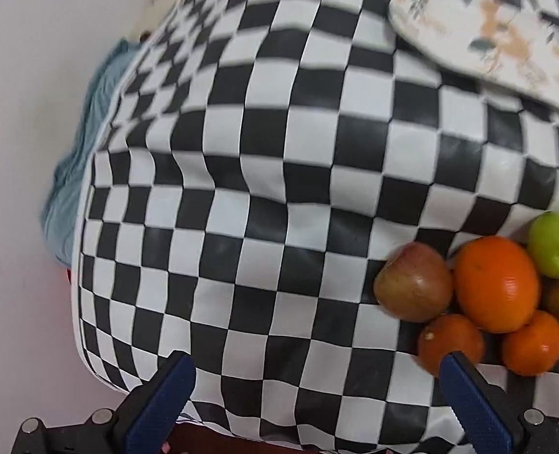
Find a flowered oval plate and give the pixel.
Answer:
[504,42]

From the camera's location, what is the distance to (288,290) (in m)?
0.294

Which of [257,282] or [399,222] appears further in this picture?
[257,282]

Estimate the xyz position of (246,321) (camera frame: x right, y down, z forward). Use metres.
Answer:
(-0.036, 0.098, 0.300)

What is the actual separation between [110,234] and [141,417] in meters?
0.354

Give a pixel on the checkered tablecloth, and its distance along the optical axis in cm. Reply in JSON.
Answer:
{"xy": [265, 154], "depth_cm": 27.0}

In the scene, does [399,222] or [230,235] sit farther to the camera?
[230,235]

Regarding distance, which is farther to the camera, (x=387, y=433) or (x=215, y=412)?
(x=215, y=412)

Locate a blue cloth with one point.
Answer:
(75, 169)

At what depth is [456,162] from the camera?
21.4 cm

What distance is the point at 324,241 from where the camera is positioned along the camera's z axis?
28.5 centimetres

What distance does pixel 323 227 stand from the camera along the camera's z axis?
28.4 cm

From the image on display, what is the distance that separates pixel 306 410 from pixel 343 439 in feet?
0.164

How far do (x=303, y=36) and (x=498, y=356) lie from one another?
1.315 ft

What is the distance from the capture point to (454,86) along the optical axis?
8.90 inches

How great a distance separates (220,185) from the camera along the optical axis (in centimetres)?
31.9

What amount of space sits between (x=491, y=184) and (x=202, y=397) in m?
0.369

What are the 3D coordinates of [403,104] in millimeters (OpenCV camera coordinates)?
(105, -111, 232)

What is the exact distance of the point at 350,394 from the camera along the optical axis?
0.245 meters

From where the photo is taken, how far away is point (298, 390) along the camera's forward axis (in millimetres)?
267
